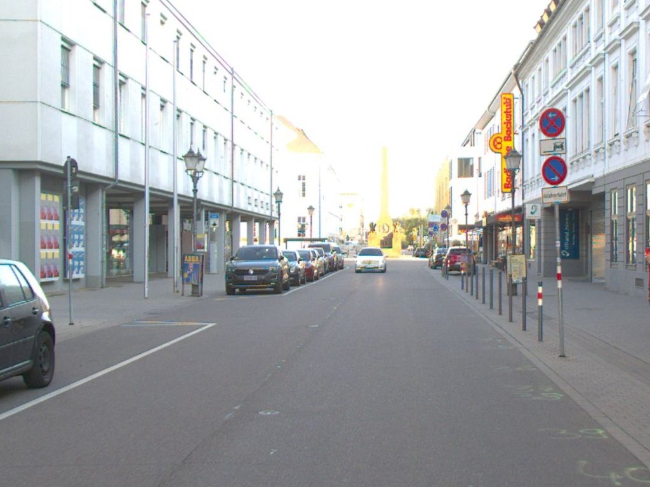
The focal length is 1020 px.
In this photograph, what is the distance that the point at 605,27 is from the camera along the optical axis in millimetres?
34895

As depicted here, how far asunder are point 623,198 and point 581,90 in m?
8.79

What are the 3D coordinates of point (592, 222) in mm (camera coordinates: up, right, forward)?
(966, 12607, 47450)

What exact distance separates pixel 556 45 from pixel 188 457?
41.2 m

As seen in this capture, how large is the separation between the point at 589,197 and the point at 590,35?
24.2 feet

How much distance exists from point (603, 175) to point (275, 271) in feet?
38.6

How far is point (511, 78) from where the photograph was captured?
60.6 m

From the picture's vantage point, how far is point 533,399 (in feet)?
34.0

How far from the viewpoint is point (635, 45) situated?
30429mm

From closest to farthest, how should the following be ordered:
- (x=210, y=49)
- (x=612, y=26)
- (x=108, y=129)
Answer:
(x=612, y=26) < (x=108, y=129) < (x=210, y=49)

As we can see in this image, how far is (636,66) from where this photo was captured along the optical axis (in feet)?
98.3

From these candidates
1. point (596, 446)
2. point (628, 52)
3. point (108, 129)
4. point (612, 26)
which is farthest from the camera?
point (108, 129)

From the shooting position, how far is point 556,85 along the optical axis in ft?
150

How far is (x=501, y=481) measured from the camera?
6.79 meters

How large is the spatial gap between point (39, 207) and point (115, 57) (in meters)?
8.43

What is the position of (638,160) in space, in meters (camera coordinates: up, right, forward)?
(2.38, 9.32, 29.78)

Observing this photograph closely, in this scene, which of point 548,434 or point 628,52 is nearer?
point 548,434

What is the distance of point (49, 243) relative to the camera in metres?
32.3

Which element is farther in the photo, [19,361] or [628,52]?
[628,52]

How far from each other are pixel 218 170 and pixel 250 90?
1316cm

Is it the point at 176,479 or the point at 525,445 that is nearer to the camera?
the point at 176,479

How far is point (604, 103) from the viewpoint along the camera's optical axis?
115 ft

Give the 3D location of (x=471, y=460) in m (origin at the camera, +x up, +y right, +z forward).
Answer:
(-1.51, 1.07, 7.42)
